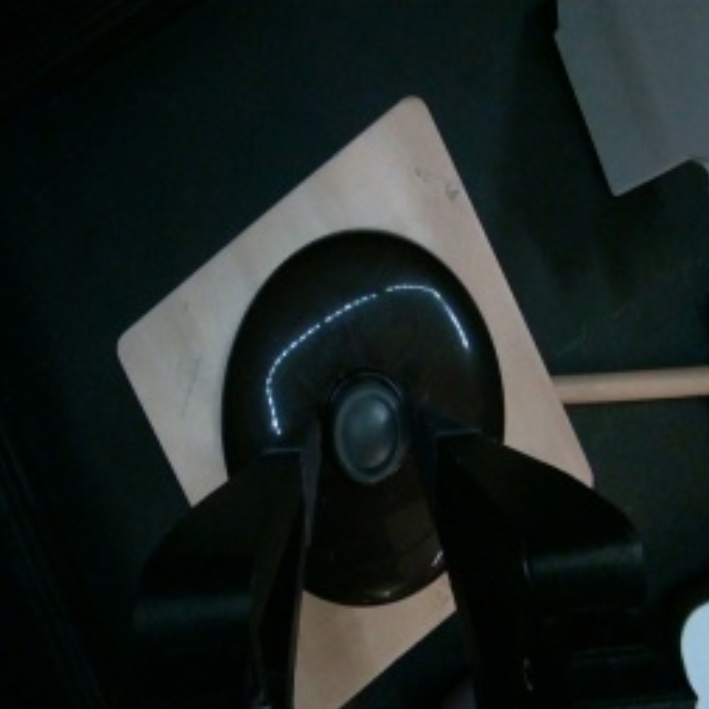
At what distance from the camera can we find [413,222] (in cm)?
20.5

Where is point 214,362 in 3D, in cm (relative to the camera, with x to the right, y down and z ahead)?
(-6.5, 0.3, 20.6)

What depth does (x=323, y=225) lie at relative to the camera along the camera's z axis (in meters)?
0.21

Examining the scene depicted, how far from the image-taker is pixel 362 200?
8.10 inches

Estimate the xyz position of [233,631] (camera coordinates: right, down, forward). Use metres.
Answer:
(-0.019, 0.033, 0.069)

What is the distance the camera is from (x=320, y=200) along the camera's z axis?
0.676 ft

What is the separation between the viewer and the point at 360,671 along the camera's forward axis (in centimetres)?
19.3

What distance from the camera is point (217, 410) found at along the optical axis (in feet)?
0.68

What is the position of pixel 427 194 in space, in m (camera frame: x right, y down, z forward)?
(0.034, -0.056, 0.204)

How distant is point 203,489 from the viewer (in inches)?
8.16

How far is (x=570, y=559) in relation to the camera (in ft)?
0.23

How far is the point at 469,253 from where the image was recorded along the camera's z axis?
203 millimetres
